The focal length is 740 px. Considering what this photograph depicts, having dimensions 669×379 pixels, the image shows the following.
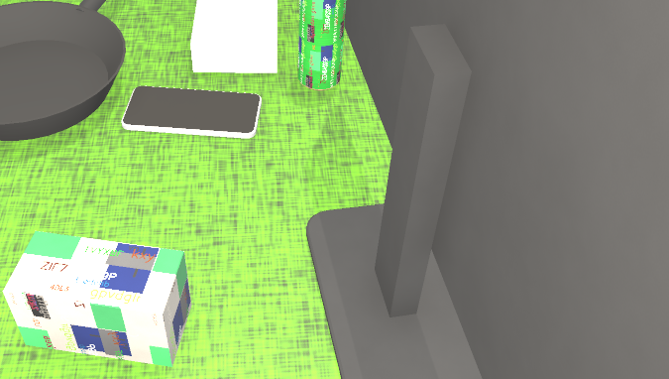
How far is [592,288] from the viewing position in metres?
0.37

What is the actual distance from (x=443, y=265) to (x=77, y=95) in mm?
510

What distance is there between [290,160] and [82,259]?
0.28 metres

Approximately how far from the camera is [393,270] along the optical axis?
63.6 cm

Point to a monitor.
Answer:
(537, 174)

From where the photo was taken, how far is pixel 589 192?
361 millimetres

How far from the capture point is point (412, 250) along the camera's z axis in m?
0.61

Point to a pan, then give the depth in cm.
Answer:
(26, 63), 90.8 cm

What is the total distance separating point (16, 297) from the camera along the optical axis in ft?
1.93

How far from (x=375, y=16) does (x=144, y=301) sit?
1.098 ft

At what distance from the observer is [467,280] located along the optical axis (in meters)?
0.54

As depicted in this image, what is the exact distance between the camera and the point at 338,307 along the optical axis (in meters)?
0.68

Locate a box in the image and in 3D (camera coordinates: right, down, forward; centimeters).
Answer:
(100, 298), at (-18.5, 8.6, 58.4)

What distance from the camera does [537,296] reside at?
430mm

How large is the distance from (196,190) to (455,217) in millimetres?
328

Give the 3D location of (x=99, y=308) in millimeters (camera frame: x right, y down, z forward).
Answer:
(-185, 93, 583)

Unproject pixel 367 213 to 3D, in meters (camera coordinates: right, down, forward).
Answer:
(0.033, 0.025, 0.756)
